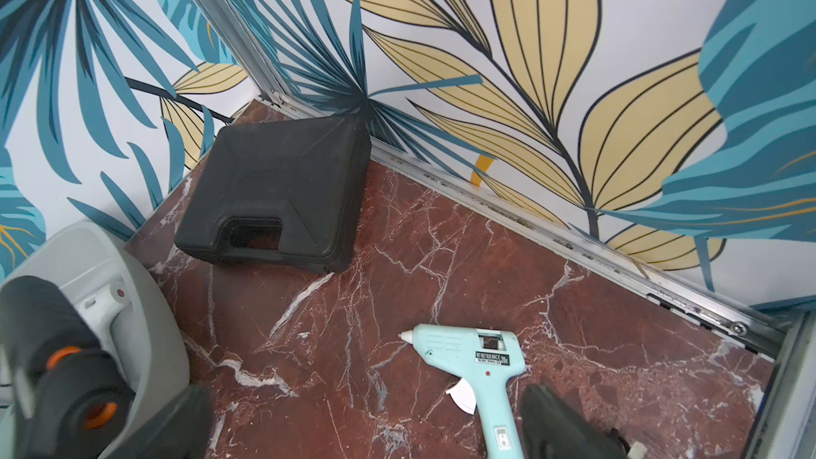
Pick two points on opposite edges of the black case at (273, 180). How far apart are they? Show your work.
Actual size ≈ 18.3 cm
Edge pixels: (266, 261), (279, 121)
Apparent size = √((279 - 266)² + (261 - 121)²) = 141 px
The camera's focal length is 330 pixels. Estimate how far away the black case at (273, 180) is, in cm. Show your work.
Depth = focal length × actual size / apparent size = 330 × 18.3 / 141 = 42.8 cm
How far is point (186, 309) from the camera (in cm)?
45.2
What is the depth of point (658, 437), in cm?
25.8
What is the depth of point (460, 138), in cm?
38.3
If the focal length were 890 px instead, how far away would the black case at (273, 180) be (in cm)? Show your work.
Depth = focal length × actual size / apparent size = 890 × 18.3 / 141 = 115.5 cm
